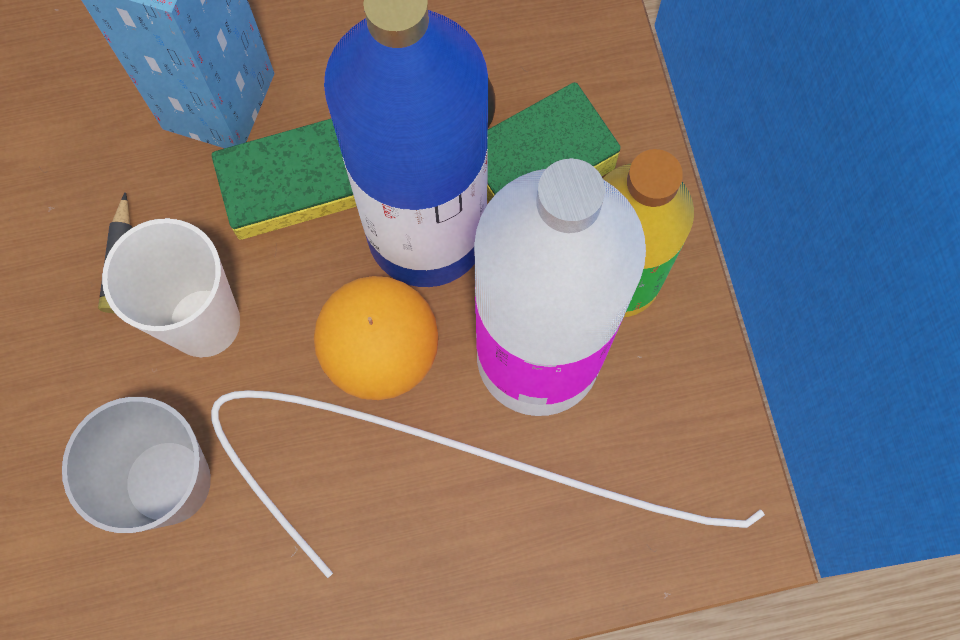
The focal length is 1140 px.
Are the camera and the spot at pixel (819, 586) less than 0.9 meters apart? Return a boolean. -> False
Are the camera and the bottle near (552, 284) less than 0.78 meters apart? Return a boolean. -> True
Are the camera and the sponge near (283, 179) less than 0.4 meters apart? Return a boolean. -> False
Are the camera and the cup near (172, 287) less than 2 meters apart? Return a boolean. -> True
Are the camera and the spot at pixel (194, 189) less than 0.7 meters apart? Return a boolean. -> False
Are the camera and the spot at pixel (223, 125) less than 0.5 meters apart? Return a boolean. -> False
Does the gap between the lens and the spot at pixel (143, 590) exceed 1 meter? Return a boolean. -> False
